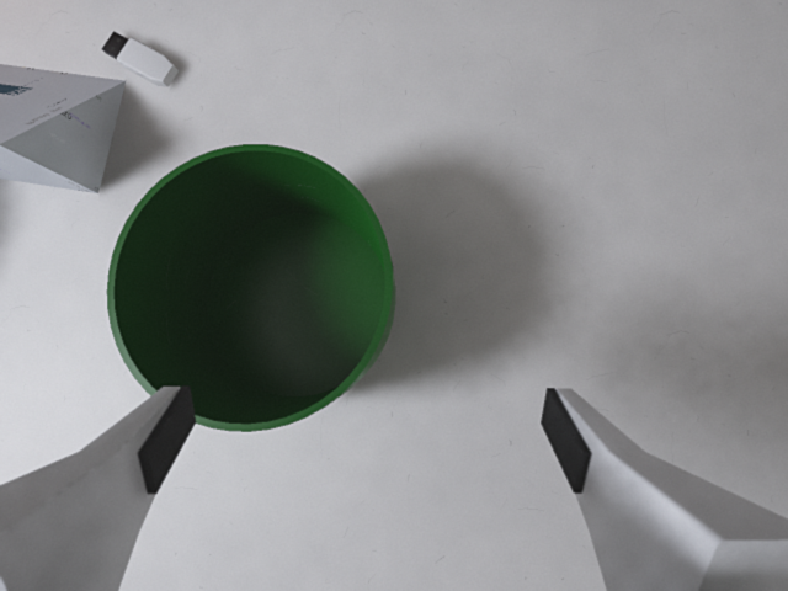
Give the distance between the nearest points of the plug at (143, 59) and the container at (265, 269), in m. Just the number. 0.088
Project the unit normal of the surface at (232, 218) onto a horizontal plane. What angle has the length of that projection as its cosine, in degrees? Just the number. 4
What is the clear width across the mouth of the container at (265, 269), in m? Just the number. 0.096
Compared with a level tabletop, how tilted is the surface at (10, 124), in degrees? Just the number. 43
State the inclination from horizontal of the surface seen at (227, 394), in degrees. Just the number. 87
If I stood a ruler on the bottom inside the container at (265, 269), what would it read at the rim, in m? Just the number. 0.068
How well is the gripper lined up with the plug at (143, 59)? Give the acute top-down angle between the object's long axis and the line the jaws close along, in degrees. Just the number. 30
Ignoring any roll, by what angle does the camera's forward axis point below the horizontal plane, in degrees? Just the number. 83
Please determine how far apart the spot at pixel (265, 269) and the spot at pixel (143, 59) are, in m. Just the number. 0.129
